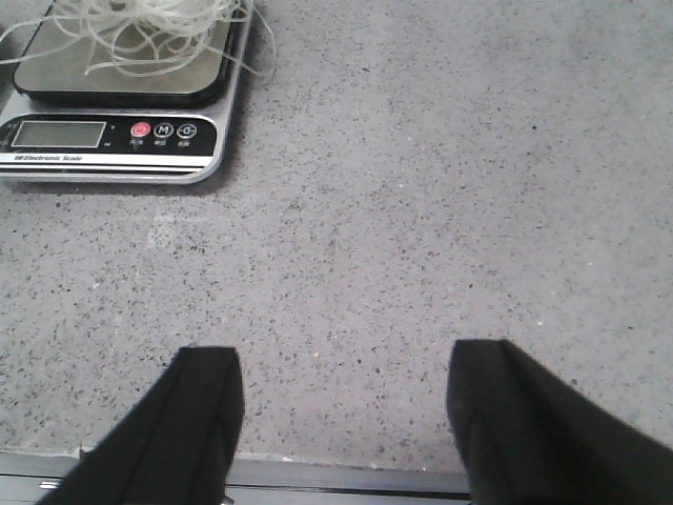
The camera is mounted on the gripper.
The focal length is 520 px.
Weighing the point at x=462, y=426 against the point at x=256, y=211 for camera distance, the nearer is the point at x=462, y=426.
In this image, the depth of the point at x=574, y=428 is roughly 3.0 in.
The picture puts the point at x=17, y=214 at a depth of 12.6 in.
Relative to the camera, the point at x=353, y=360 sits at a depth of 10.3 in.
Between the point at x=133, y=238 and the point at x=370, y=105, the object deeper in the scene is the point at x=370, y=105.
